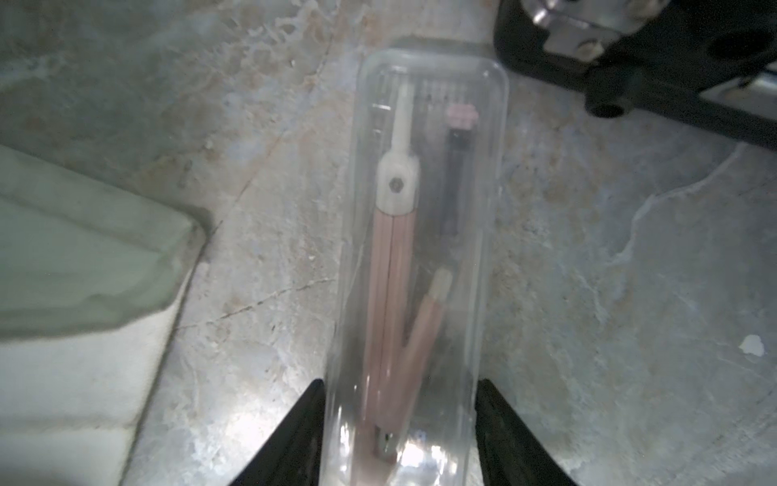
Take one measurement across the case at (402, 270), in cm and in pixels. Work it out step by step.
Actual size ≈ 5.1 cm
Edge pixels: (340, 264), (487, 279)
Size in the image = sqrt((487 - 340)^2 + (279 - 264)^2) = 148 px
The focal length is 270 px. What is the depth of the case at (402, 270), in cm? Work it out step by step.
Depth = focal length * actual size / size in the image = 270 * 5.1 / 148 = 9.3 cm
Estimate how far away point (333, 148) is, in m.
0.097
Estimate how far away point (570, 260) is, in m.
0.097
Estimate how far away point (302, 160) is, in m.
0.097
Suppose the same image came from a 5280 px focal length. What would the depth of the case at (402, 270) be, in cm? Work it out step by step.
Depth = focal length * actual size / size in the image = 5280 * 5.1 / 148 = 181.9 cm
